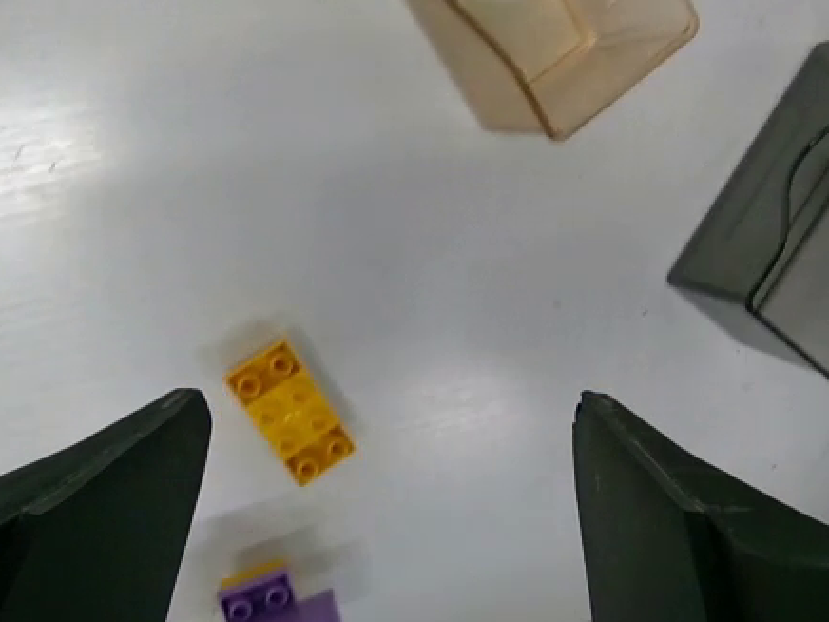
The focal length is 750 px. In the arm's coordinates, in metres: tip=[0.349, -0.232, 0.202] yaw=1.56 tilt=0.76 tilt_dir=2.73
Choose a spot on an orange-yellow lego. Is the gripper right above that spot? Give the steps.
Orange-yellow lego: pixel (272, 385)
Going straight down, the gripper lands at: (242, 282)
Gap right in the picture ≈ 0.008 m
Gap up in the picture ≈ -0.043 m
Picture right, in the arm's axes = (cos(yaw), sin(yaw)) = (cos(1.56), sin(1.56)) = (0.011, 1.000)
Picture up, in the arm's axes = (-sin(yaw), cos(yaw)) = (-1.000, 0.011)
Move = gap right · picture right + gap up · picture up = 0.008 · (0.011, 1.000) + (-0.043) · (-1.000, 0.011) = (0.043, 0.008) m
New position = tip + move = (0.349, -0.232) + (0.043, 0.008) = (0.392, -0.224) m
Length of the move = √(0.043² + 0.008²) = 0.044 m
Lined up (within 0.02 m)? 0.044 ≥ 0.02, so no
